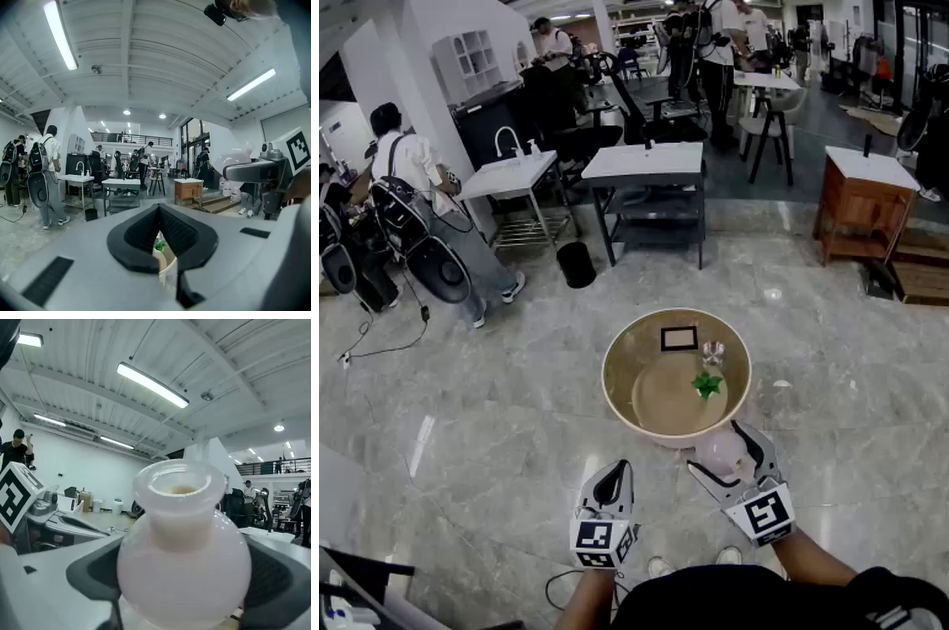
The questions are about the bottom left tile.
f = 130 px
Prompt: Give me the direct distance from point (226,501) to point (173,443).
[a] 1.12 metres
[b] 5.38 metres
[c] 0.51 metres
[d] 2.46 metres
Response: [d] 2.46 metres

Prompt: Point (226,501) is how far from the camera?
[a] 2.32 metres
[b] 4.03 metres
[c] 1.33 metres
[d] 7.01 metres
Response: [a] 2.32 metres

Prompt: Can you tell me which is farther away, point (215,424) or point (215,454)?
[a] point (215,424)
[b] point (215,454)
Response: [b] point (215,454)

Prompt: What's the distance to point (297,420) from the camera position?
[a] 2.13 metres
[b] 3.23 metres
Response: [b] 3.23 metres

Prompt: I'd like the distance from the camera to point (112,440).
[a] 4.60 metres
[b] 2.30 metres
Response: [a] 4.60 metres

